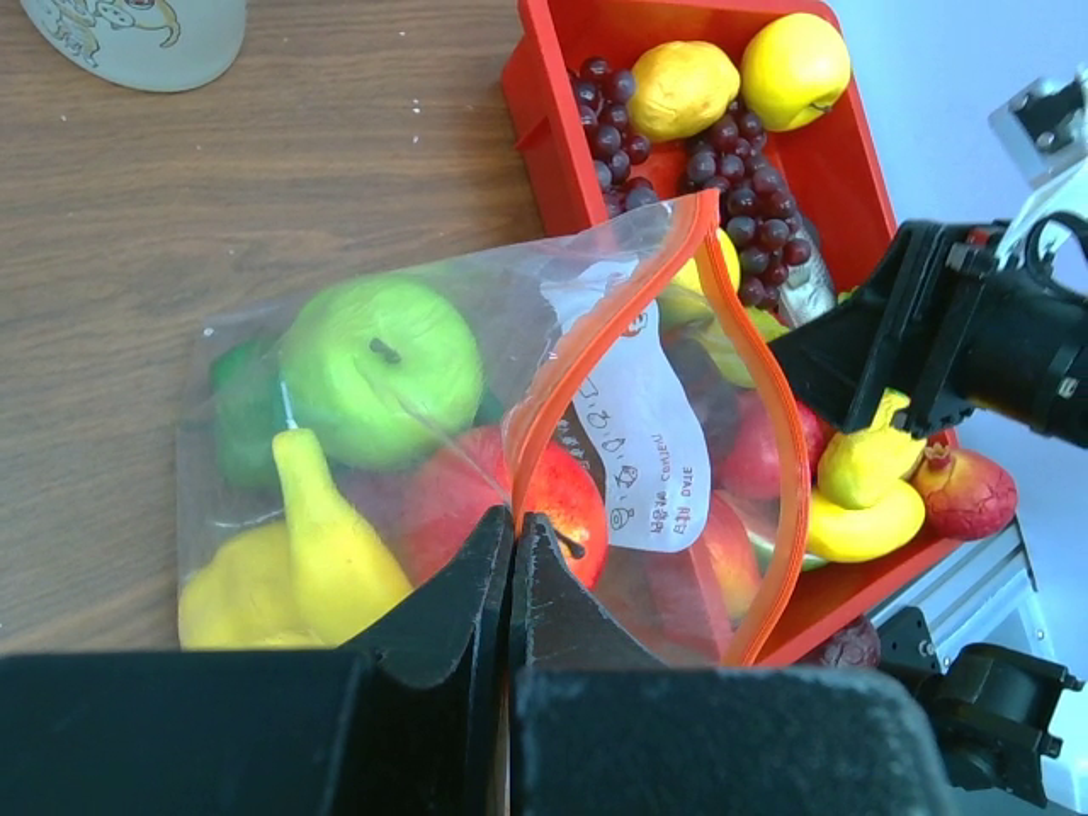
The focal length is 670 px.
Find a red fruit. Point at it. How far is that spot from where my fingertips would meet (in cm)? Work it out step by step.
Where the fingertips would meet: at (518, 523), depth ≈ 14.8 cm
Red fruit: at (969, 493), depth ≈ 46.3 cm
Forward = object depth - fingertip depth = 46.3 - 14.8 = 31.5 cm
Right of the fingertips ≈ 30.1 cm
Down from the fingertips ≈ 3.2 cm
Straight-line distance = sqrt(forward^2 + right^2 + down^2) = sqrt(31.5^2 + 30.1^2 + 3.2^2) = 43.7 cm
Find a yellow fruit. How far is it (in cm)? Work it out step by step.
Location: (685, 80)
Edge pixels: (684, 41), (684, 136)
Size in the image = 136 - 41 = 95 px
Real size ≈ 6.3 cm
Distance = focal length * real size / size in the image = 670 * 6.3 / 95 = 44.4 cm
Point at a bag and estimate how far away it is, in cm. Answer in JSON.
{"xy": [685, 466], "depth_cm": 19.1}
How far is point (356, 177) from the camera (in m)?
0.389
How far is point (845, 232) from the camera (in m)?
0.541
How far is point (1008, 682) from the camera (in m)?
0.412
